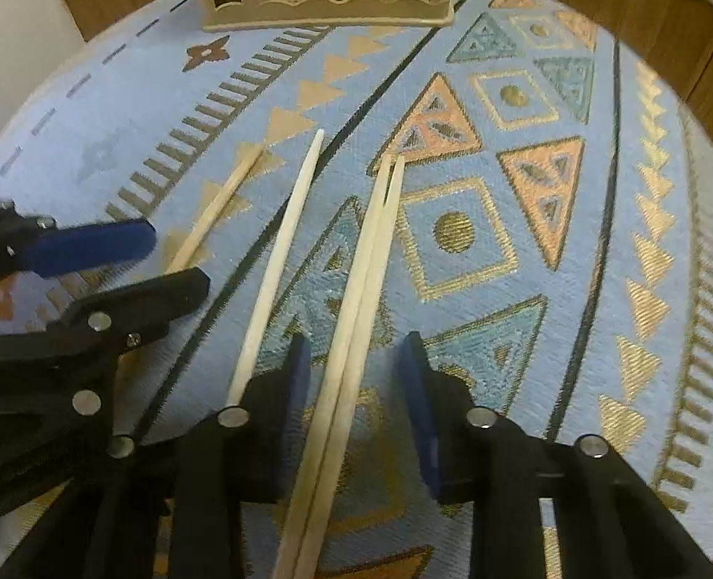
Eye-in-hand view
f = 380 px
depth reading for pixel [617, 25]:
30.2 centimetres
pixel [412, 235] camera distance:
14.9 centimetres
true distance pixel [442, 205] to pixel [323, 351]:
7.8 centimetres
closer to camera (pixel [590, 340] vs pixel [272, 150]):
pixel [590, 340]
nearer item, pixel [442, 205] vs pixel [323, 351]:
pixel [323, 351]
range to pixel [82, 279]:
14.7 centimetres
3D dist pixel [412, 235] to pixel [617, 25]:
45.8 centimetres
